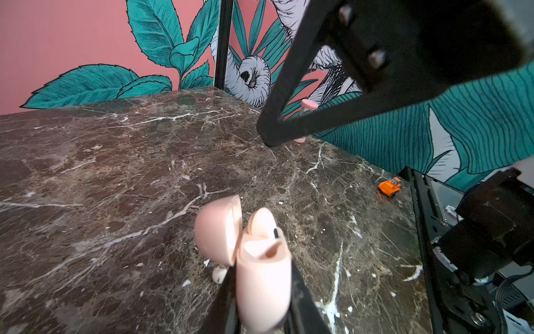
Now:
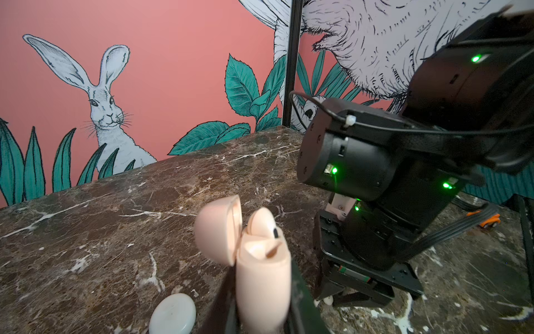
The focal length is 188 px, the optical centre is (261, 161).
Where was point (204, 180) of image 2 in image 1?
[87, 150]
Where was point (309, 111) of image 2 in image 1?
[246, 73]
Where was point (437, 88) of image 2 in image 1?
moved
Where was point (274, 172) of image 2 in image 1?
[198, 141]
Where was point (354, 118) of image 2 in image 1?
moved
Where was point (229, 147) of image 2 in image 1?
[136, 104]
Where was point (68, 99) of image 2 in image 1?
out of view
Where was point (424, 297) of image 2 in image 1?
[348, 274]
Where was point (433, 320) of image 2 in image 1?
[356, 297]
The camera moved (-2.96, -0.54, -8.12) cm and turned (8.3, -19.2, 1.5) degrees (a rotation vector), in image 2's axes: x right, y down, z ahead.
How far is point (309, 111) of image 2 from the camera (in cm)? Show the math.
In image 1: (246, 73)
Lens distortion: small, but non-square pixels can throw off triangulation
Depth by eye ≈ 82.5 cm
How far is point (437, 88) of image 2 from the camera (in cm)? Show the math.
In image 1: it moved, so can't triangulate
Depth by eye ≈ 13.3 cm
